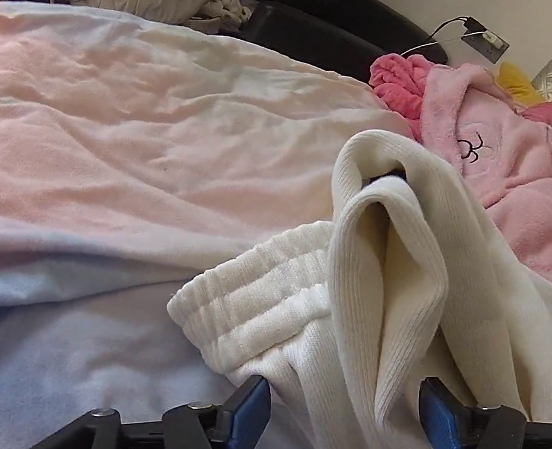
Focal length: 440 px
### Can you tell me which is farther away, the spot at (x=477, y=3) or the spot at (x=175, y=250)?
the spot at (x=477, y=3)

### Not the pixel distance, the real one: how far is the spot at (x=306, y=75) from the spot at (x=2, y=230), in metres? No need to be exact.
0.45 metres

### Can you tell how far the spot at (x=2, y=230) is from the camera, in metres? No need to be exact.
0.17 metres

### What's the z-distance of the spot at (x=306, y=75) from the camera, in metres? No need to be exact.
0.55 metres

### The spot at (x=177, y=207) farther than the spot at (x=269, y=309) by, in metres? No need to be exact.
0.11 metres

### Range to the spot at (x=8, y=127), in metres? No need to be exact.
0.24 metres

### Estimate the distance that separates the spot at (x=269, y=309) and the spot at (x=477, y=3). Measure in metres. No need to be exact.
1.53 metres

